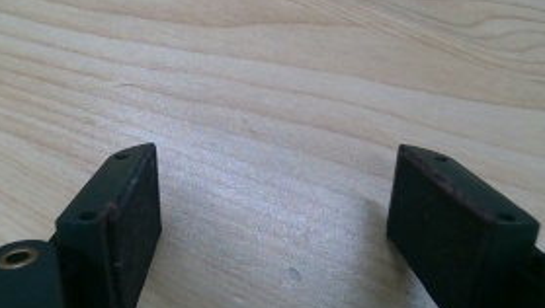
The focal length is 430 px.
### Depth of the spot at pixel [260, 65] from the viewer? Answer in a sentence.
Judging by eye, the spot at pixel [260, 65] is 5.5 in from the camera.

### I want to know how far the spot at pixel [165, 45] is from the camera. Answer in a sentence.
Measured from the camera, the spot at pixel [165, 45] is 5.5 in away.

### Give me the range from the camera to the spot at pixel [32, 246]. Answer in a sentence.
From where the picture was taken, the spot at pixel [32, 246] is about 2.5 in away.

